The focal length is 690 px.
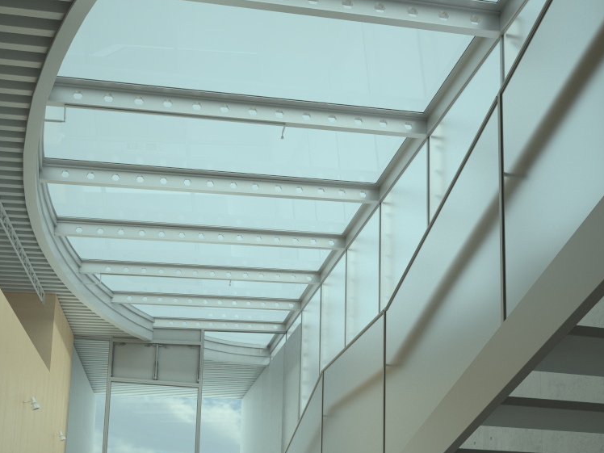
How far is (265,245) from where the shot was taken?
37.4 feet

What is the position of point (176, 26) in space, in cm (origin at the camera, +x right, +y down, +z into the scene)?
(-114, -172, 717)

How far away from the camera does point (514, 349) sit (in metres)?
2.54

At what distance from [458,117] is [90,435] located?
1046 centimetres

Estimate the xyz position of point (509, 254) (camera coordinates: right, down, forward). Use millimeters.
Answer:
(808, 109, 2774)

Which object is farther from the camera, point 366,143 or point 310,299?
point 310,299

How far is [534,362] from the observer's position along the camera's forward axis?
244 cm

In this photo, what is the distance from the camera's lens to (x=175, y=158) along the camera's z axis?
367 inches

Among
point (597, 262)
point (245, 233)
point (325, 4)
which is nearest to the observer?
point (597, 262)

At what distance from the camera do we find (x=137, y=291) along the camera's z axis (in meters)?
14.0

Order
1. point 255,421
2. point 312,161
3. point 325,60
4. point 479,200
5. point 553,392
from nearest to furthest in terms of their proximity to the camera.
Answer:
point 479,200, point 553,392, point 325,60, point 312,161, point 255,421

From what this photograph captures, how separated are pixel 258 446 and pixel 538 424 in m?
12.6

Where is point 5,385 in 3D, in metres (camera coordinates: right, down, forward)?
(-3.69, 1.90, 8.38)

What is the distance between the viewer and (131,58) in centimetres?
755

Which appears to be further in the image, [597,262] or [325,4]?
[325,4]

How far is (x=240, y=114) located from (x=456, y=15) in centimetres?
243

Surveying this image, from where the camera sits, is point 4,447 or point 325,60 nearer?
point 325,60

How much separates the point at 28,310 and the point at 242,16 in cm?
742

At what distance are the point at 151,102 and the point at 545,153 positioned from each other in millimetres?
5964

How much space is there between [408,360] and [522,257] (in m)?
1.16

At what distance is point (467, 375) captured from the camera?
2879 millimetres

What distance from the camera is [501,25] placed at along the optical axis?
710 cm

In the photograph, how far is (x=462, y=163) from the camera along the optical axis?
3378mm
